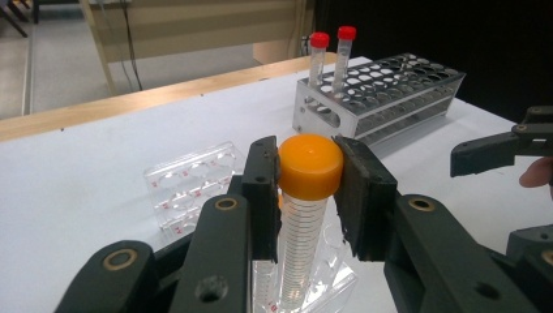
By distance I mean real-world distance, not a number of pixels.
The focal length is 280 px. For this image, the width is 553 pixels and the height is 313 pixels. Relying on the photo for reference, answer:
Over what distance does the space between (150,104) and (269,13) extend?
1.42 meters

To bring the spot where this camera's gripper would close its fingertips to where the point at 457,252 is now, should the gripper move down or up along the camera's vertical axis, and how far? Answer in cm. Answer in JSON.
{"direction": "down", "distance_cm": 1.7}

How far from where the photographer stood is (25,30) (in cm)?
268.7

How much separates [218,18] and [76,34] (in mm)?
2042

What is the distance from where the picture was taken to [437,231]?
0.06m

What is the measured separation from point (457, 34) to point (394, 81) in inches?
34.58

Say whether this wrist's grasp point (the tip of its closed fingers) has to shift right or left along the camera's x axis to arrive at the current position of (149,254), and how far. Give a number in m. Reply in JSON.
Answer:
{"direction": "left", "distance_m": 0.036}

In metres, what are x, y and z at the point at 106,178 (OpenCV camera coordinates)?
(-0.188, 0.024, 0.312)

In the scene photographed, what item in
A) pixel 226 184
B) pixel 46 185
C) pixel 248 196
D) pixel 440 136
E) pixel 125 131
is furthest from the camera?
pixel 440 136

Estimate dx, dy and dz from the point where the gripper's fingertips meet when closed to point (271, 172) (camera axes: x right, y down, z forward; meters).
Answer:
(-0.011, 0.003, -0.029)

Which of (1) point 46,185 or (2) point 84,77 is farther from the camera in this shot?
(2) point 84,77

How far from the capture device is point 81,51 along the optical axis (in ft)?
7.81

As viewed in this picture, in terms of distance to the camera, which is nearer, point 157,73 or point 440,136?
point 440,136

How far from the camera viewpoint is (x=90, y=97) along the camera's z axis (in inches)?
70.90

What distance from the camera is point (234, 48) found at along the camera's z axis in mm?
2636

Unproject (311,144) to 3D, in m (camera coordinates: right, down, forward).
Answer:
(0.013, -0.005, 0.105)

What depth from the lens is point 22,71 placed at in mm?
2028

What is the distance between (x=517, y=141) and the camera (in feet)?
0.60

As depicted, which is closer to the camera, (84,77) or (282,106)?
(282,106)

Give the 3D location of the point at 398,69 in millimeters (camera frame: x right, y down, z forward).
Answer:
(180, -128, 416)

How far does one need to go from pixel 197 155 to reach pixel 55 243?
149 mm

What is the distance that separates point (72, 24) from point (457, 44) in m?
3.53

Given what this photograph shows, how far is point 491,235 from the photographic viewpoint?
0.922 feet

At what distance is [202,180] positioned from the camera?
0.22 m

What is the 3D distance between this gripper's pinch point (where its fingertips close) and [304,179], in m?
0.02

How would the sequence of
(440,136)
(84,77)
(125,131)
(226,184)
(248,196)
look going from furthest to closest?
(84,77)
(440,136)
(125,131)
(226,184)
(248,196)

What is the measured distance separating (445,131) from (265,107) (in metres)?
0.28
